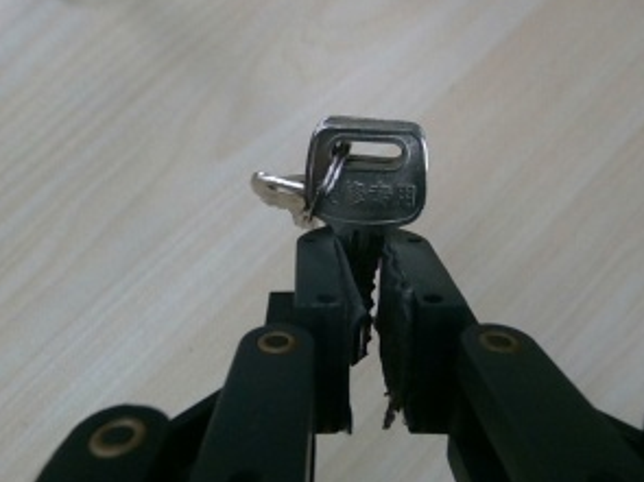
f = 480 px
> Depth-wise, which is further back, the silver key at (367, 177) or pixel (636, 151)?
pixel (636, 151)
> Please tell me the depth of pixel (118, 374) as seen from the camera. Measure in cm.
20.7 centimetres
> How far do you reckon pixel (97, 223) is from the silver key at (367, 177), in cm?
15.8 centimetres
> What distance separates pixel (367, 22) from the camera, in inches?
9.4 inches
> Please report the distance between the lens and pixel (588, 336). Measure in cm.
21.7 centimetres
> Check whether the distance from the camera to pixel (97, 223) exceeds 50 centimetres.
no
